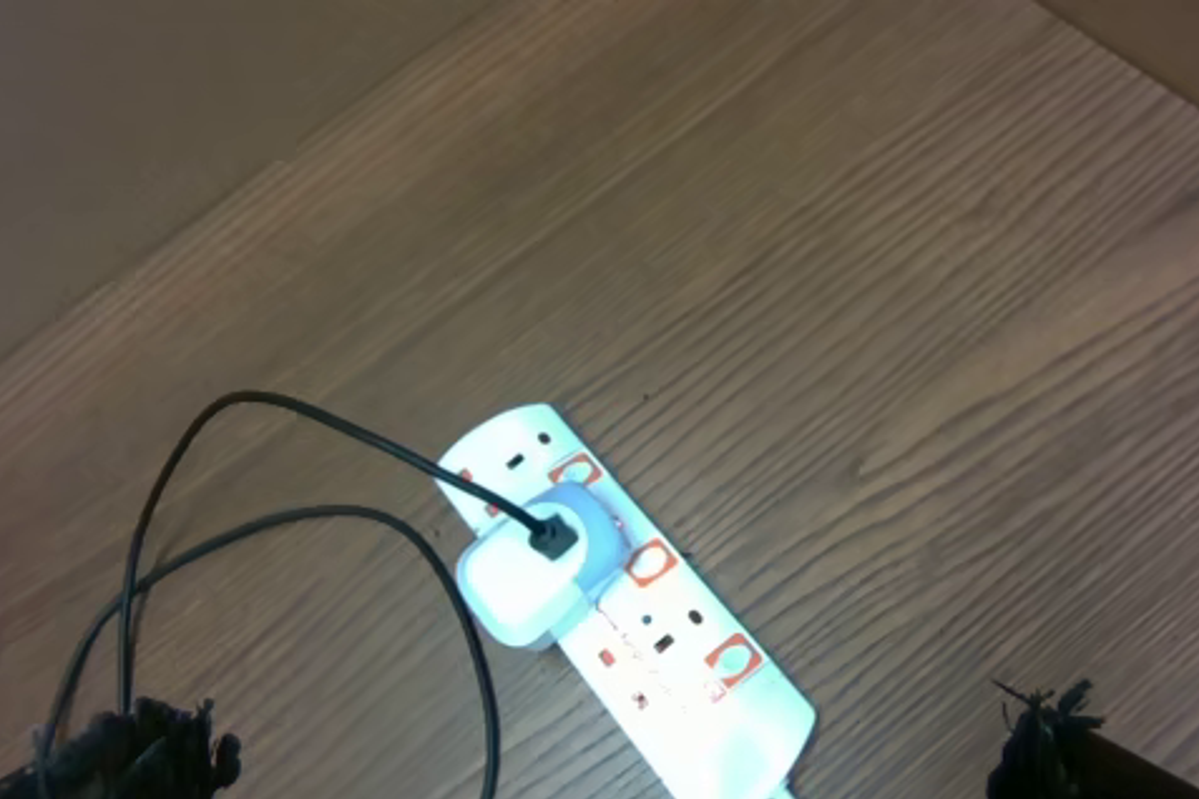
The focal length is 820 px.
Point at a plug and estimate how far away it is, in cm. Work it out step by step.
Location: (531, 576)
Endpoints: (481, 619), (609, 514)
Apparent size = √((609 - 481)² + (619 - 514)²) = 166 px
Actual size ≈ 6.6 cm
Depth = focal length × actual size / apparent size = 820 × 6.6 / 166 = 32.6 cm
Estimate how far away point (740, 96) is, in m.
0.459
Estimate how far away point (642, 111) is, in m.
0.468
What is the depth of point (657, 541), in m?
0.361
